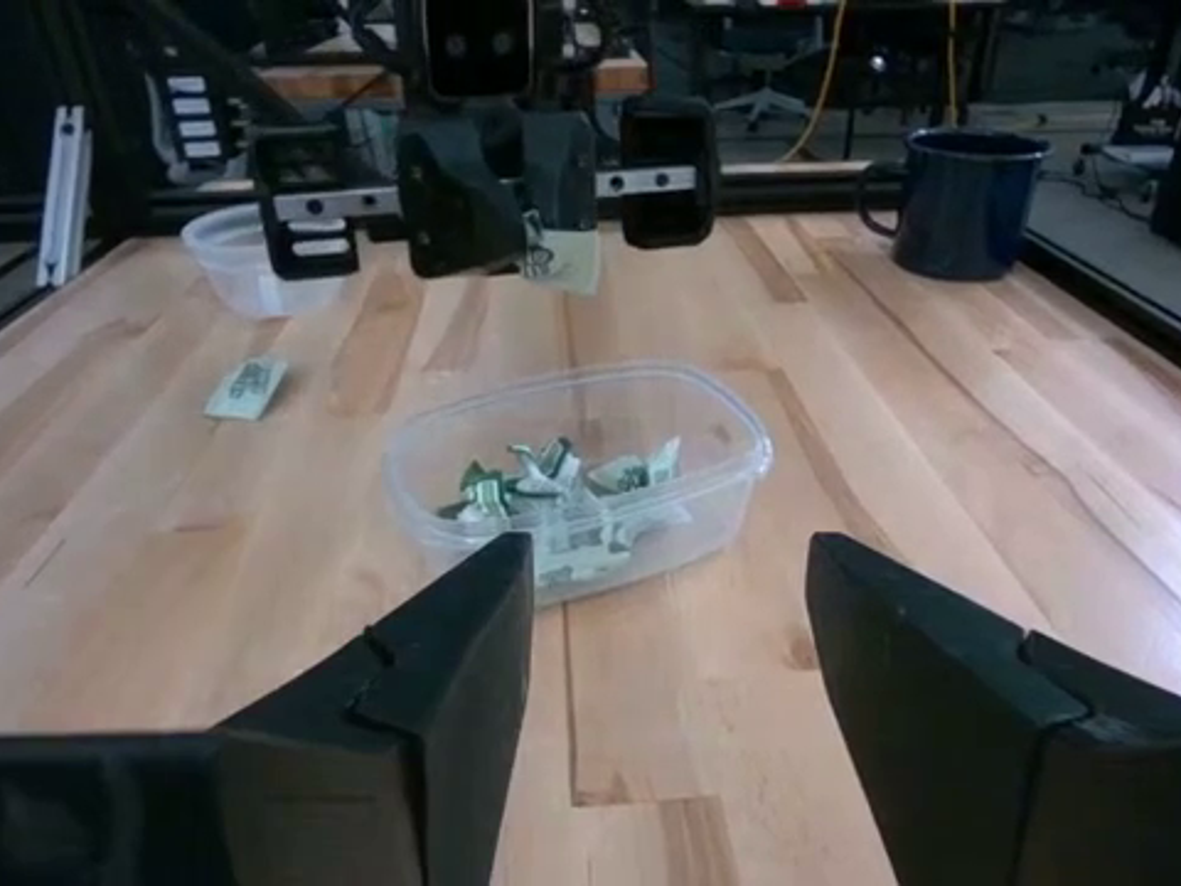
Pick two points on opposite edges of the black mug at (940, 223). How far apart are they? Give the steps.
True span ~ 11.3 cm
Opposite edges: (929, 277), (962, 130)
Span in the image = sqrt((962 - 929)**2 + (277 - 130)**2) = 151 px
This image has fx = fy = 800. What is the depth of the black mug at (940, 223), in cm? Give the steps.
Depth = focal length * true span / span in the image = 800 * 11.3 / 151 = 59.9 cm
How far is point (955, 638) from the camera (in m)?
0.07
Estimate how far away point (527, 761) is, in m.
0.24
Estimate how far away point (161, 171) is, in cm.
68.5
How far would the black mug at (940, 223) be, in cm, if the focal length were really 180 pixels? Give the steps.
Depth = focal length * true span / span in the image = 180 * 11.3 / 151 = 13.5 cm
